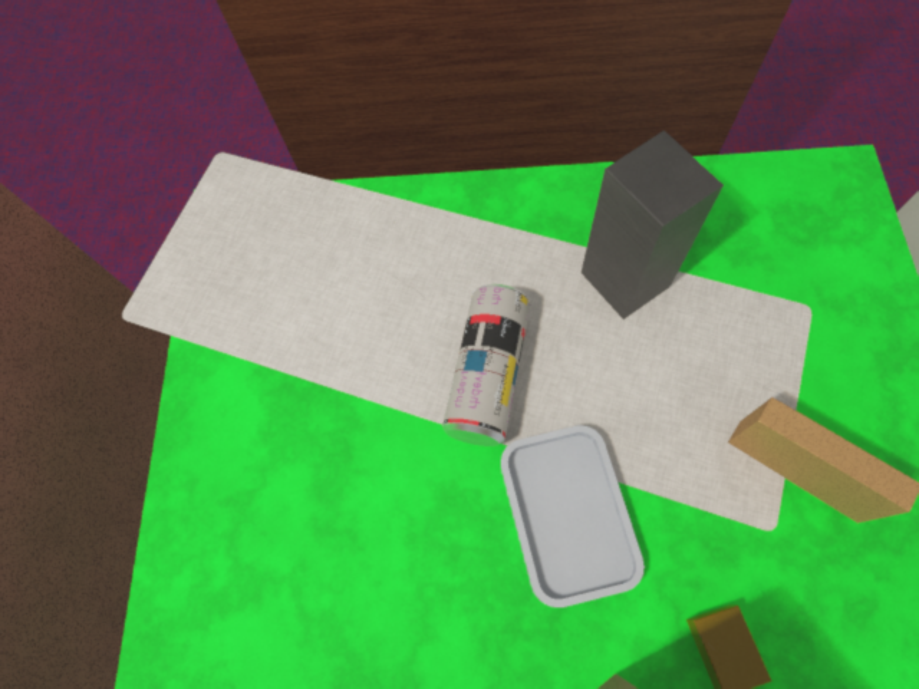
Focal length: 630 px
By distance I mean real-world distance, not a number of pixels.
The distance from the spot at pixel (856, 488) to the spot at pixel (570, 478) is 20.7 centimetres.
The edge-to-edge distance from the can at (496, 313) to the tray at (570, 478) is 0.5 centimetres.
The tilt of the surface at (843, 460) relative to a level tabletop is 1 degree.
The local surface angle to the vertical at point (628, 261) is 0 degrees.
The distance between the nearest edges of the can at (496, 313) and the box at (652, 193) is 6.7 centimetres.
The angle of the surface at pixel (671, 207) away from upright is 89 degrees.
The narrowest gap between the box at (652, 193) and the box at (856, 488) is 13.1 centimetres.
